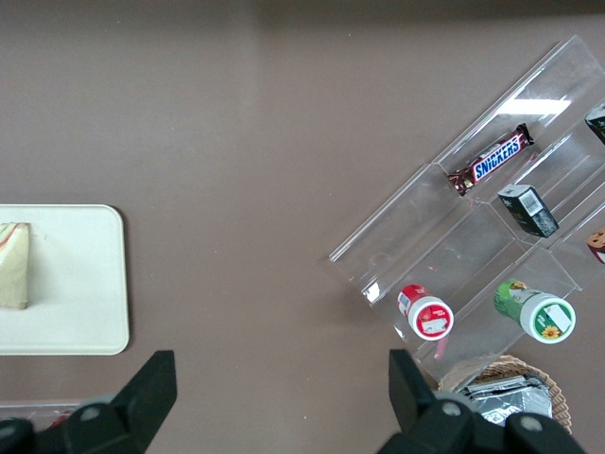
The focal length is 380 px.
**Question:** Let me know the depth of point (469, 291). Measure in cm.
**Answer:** 62.4 centimeters.

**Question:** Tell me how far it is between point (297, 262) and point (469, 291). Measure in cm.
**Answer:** 28.9 centimeters.

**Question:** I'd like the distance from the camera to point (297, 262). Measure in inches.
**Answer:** 24.6 inches.

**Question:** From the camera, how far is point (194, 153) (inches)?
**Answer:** 23.9 inches.

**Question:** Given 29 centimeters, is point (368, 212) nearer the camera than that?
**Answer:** No.

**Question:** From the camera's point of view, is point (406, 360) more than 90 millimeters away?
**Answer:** Yes.

